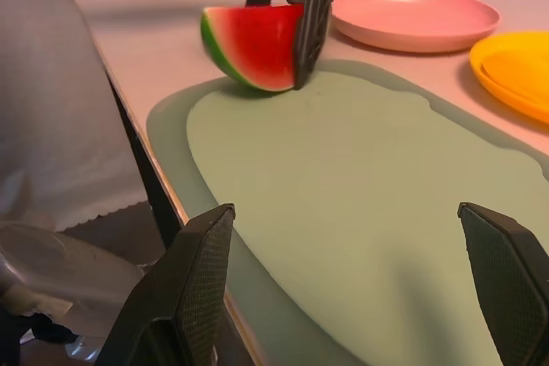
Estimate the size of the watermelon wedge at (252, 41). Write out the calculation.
True span ≈ 5.8 cm
Edge pixels: (252, 7), (252, 86)
Apparent span = 86 - 7 = 79 px
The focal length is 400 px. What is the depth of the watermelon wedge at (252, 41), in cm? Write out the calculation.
Depth = focal length * true span / apparent span = 400 * 5.8 / 79 = 29.4 cm
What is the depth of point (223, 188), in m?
0.225
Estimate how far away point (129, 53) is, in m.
0.362
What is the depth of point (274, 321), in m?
0.164
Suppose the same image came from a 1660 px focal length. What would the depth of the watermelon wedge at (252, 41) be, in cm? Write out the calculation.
Depth = focal length * true span / apparent span = 1660 * 5.8 / 79 = 121.9 cm
